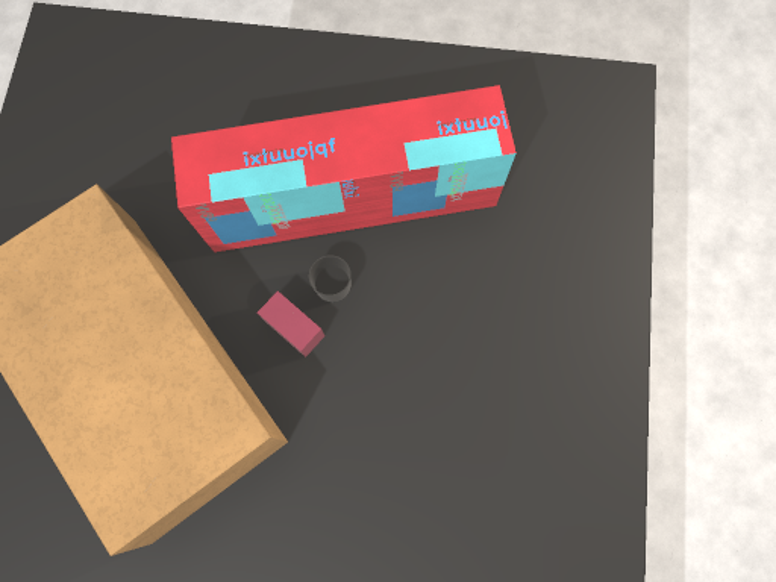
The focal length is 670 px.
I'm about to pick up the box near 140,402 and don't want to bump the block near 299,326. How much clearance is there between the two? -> 0.041m.
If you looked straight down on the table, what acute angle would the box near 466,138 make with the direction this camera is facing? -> 82°.
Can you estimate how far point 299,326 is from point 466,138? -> 0.196m.
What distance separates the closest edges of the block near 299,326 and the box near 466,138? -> 0.053m.
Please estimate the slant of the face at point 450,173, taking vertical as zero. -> 0°.
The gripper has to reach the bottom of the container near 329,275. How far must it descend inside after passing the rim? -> 0.024m.
